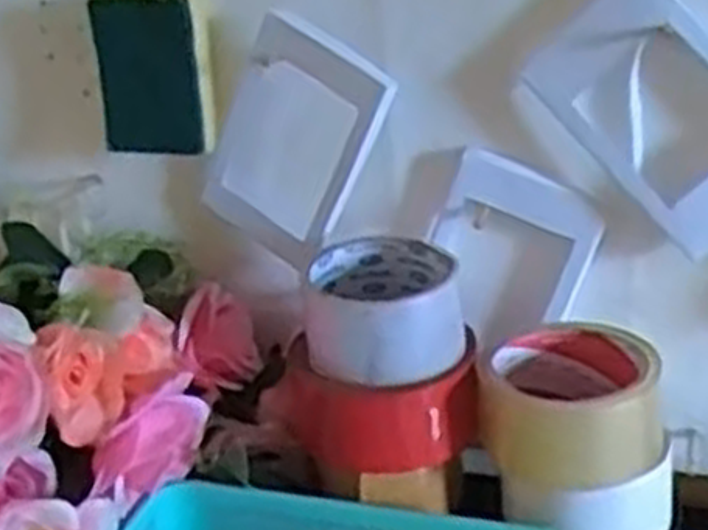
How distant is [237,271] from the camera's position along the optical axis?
0.785 metres

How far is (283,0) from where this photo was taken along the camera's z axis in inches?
27.67

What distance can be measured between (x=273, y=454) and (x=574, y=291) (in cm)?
19.9

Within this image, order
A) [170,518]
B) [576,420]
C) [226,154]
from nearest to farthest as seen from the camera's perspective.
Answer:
[576,420]
[170,518]
[226,154]

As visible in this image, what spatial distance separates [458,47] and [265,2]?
12.0 cm

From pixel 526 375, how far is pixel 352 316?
0.111 m

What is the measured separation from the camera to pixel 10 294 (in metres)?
0.707

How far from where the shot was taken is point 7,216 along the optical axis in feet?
2.489

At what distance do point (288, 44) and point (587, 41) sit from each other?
16.6cm

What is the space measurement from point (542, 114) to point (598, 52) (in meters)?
0.046

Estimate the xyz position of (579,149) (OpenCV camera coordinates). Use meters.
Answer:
(0.125, -0.064, 0.677)

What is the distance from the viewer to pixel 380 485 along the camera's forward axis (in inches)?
26.48

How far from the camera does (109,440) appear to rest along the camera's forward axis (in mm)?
645

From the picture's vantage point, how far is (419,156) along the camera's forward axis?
0.726m

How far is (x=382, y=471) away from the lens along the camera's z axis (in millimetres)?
669

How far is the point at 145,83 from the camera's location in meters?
0.725

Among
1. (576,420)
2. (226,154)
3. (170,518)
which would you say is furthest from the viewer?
(226,154)

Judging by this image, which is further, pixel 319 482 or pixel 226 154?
pixel 226 154

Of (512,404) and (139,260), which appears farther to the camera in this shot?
(139,260)

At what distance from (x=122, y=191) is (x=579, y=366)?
0.328 m

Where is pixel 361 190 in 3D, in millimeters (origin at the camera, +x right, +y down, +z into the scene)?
(5, -46, 728)

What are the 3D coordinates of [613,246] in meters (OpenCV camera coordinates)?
(0.147, -0.011, 0.697)

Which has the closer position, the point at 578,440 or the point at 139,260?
the point at 578,440
